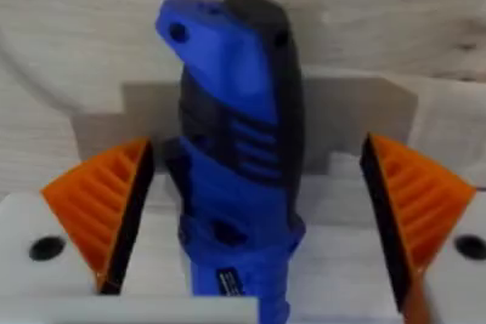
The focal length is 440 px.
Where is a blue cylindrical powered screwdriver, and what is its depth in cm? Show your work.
Location: (233, 157)
Edges: (174, 180), (300, 171)
Size in pixels = √((300 - 174)² + (180 - 171)²) = 126 px
Actual size ≈ 5.0 cm
Distance = focal length · actual size / size in pixels = 440 · 5.0 / 126 = 17.5 cm
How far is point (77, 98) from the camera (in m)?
0.190
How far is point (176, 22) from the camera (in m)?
0.140
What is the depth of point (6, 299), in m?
0.099
